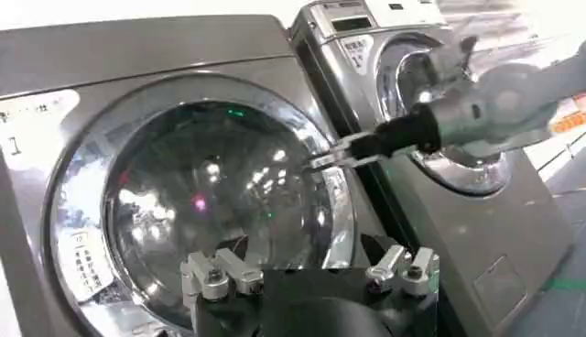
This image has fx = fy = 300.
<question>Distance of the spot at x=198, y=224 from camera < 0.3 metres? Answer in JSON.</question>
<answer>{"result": false}</answer>
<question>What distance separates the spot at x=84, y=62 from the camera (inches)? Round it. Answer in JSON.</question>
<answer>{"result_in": 22}</answer>
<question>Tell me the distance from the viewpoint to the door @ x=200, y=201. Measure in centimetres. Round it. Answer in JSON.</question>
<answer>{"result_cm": 57}</answer>
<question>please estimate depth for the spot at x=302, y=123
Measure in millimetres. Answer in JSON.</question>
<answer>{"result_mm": 668}</answer>
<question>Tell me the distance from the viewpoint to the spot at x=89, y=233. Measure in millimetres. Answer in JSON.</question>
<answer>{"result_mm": 461}</answer>
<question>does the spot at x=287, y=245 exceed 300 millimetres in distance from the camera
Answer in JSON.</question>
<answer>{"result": true}</answer>
